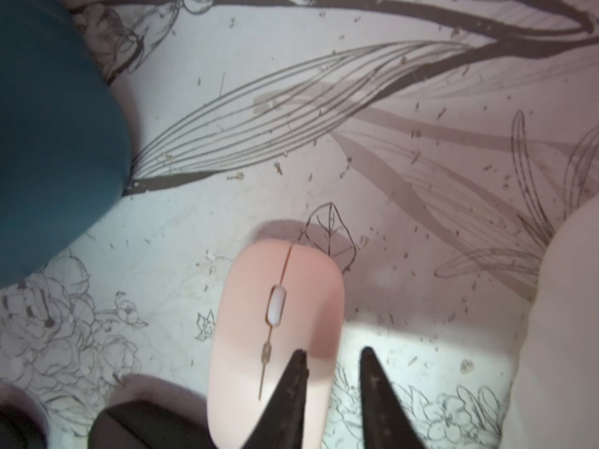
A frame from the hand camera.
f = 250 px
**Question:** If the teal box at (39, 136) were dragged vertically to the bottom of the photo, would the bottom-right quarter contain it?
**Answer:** no

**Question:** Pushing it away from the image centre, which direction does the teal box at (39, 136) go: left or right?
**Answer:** left

